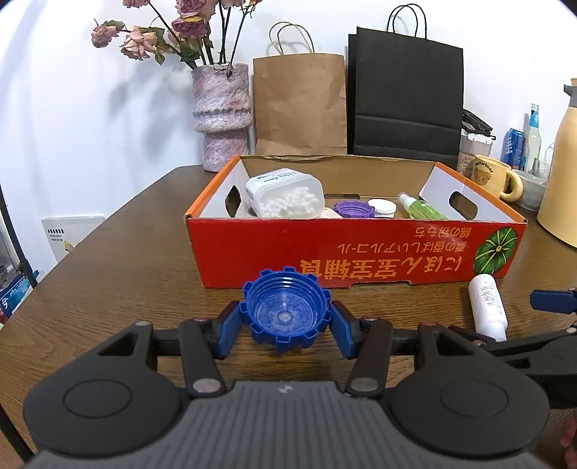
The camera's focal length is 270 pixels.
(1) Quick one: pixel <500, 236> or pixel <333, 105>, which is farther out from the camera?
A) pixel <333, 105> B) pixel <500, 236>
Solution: A
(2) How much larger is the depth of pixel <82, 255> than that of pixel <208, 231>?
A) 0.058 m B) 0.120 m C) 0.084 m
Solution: C
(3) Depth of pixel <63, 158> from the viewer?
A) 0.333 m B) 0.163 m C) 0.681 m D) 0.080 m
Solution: C
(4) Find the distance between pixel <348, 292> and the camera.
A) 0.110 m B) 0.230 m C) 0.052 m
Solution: B
